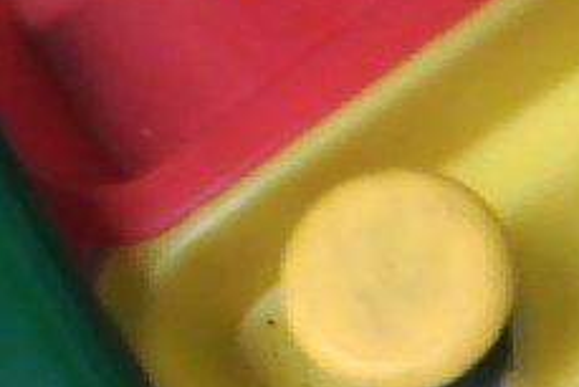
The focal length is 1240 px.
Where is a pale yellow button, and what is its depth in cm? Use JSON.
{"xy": [395, 264], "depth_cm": 20.2}
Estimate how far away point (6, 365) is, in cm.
22.4
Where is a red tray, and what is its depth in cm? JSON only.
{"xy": [142, 79], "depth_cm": 30.4}
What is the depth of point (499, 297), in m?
0.198
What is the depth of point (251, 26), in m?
0.301
